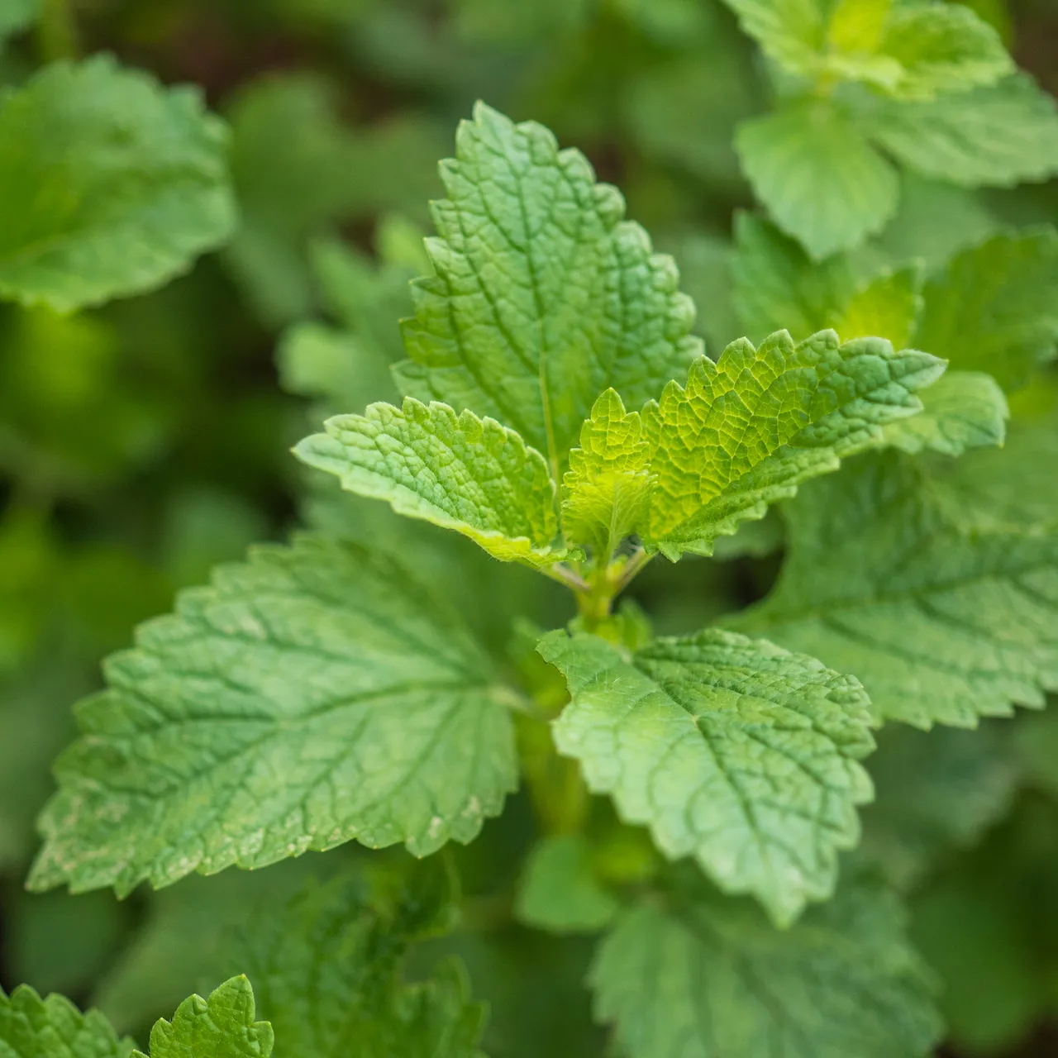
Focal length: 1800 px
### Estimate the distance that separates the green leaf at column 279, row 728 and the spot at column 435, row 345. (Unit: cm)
4.1

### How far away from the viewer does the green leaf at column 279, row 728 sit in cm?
17.9

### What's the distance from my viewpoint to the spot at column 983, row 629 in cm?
18.5

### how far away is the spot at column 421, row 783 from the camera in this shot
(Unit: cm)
17.7

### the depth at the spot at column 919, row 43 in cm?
19.9

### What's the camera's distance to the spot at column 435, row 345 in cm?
17.5

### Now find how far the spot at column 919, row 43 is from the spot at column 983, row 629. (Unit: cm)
6.6

